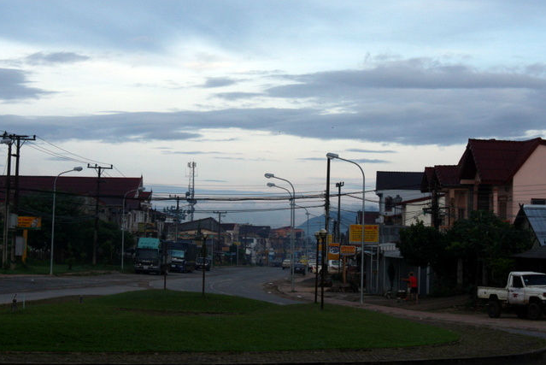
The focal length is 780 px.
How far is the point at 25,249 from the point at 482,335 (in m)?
63.5

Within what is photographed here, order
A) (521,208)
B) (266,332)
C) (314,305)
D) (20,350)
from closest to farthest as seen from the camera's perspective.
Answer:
(20,350)
(266,332)
(314,305)
(521,208)

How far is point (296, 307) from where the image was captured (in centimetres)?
3106

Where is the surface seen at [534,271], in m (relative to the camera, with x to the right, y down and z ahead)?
(13.61, 4.62, 41.26)

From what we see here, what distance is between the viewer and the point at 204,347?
17.1 metres

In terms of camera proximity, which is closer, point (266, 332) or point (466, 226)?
point (266, 332)

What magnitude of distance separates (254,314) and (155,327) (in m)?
7.32

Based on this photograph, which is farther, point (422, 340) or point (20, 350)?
point (422, 340)

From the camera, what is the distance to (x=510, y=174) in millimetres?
50386

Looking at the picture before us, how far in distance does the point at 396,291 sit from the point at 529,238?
15.1 metres

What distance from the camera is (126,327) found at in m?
18.7

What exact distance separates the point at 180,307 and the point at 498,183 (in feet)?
91.6

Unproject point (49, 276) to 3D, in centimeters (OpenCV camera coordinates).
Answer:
(-1874, 790, 6534)

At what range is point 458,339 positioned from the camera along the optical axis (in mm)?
21144

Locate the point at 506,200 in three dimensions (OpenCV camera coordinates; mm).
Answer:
(15128, 1158, 51234)

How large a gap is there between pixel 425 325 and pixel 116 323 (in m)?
10.7

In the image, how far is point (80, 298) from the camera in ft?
103

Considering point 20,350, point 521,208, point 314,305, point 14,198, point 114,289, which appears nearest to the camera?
point 20,350

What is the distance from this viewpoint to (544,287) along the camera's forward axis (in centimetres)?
3489

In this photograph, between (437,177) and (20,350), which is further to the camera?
(437,177)

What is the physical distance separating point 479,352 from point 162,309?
14242 millimetres

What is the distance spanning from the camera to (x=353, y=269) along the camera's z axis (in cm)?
7817

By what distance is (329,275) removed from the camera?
77981 millimetres
